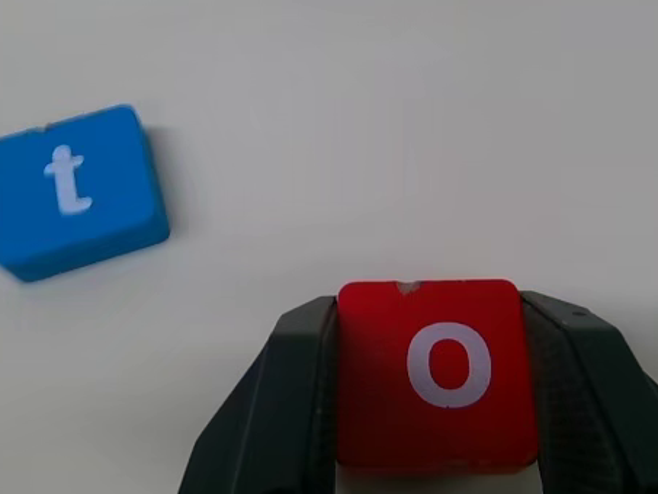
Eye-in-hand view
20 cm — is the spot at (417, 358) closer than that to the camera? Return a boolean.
true

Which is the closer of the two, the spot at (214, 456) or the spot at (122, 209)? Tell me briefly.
The spot at (214, 456), by the look of it.

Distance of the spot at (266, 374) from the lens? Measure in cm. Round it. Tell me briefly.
Roughly 7 cm from the viewpoint.

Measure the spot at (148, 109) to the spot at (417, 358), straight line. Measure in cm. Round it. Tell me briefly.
I'd say 9 cm.

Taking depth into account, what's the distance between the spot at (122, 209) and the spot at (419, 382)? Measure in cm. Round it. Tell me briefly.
About 7 cm, straight-line.

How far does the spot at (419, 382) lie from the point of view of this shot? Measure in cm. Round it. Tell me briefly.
Estimated at 9 cm.

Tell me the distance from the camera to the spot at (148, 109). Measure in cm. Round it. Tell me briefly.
Estimated at 14 cm.

